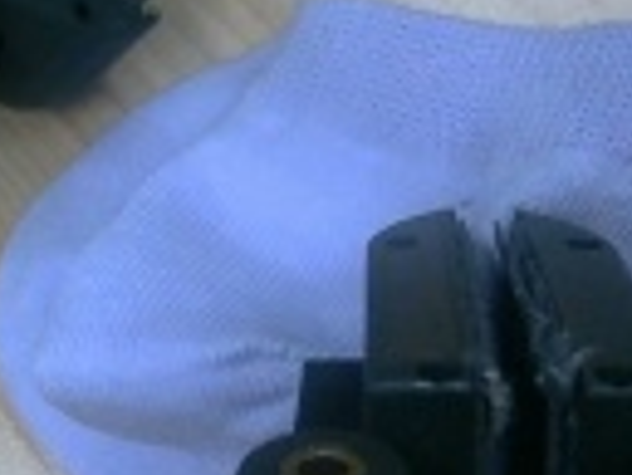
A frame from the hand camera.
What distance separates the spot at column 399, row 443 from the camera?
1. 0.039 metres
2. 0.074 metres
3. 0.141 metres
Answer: 2
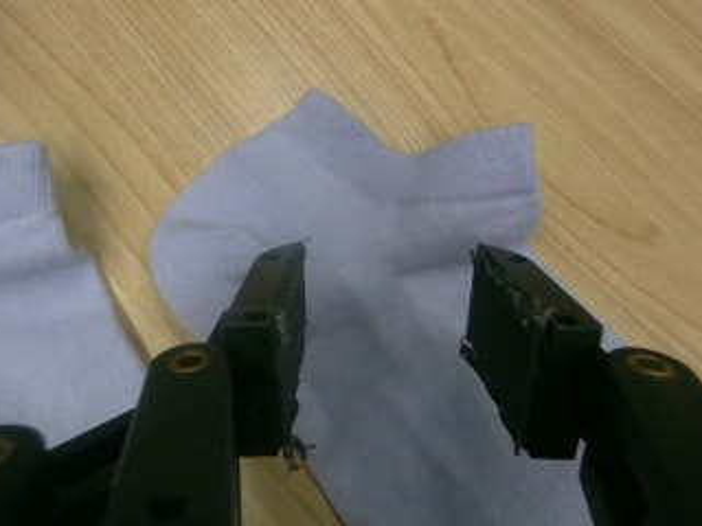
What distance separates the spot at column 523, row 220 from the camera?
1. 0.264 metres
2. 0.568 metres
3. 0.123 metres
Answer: 3
